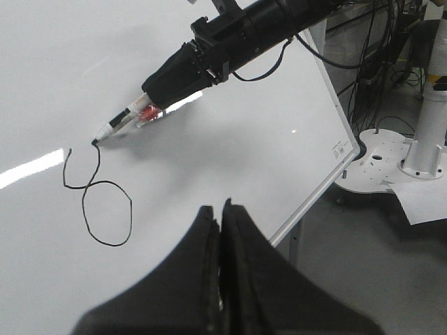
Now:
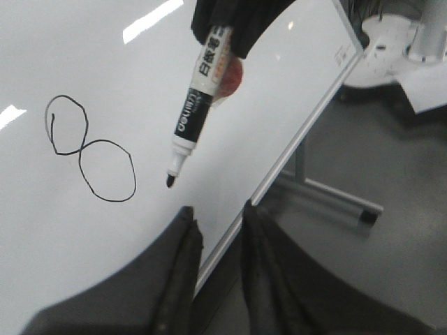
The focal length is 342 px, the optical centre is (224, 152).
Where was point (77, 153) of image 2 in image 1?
[83, 190]
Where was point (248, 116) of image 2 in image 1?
[248, 186]
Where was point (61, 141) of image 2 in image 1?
[71, 175]
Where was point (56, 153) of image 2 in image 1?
[64, 185]
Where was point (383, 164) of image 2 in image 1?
[378, 272]
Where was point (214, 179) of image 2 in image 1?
hidden
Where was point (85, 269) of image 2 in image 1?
[62, 311]
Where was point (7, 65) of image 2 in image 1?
[42, 100]
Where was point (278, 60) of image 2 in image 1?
[280, 141]
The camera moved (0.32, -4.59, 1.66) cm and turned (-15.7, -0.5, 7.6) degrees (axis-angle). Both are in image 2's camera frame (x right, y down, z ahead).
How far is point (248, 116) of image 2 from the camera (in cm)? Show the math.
Match in image 1: (248, 186)
Lens distortion: small
With the camera's turn undone = (248, 186) rotated by (15.7, 0.5, -7.6) degrees = (249, 88)
Parallax in y = 88 - 116 = -28 px
Pixels from centre = 88 - 152 = -64 px
Depth = (focal length * move down - pixels from centre * move ahead) / parallax = (342 * (-4.59) - (-64) * 1.66) / (-28) = (-1569.78 - (-106.24)) / (-28) = -1463.54 / (-28) = 52.3 cm
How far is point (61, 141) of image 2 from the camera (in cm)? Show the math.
Match in image 1: (71, 175)
Lens distortion: small
With the camera's turn undone = (71, 175) rotated by (15.7, 0.5, -7.6) degrees = (71, 101)
Parallax in y = 101 - 141 = -40 px
Pixels from centre = 101 - 152 = -51 px
Depth = (focal length * move down - pixels from centre * move ahead) / parallax = (342 * (-4.59) - (-51) * 1.66) / (-40) = (-1569.78 - (-84.66)) / (-40) = -1485.12 / (-40) = 37.1 cm
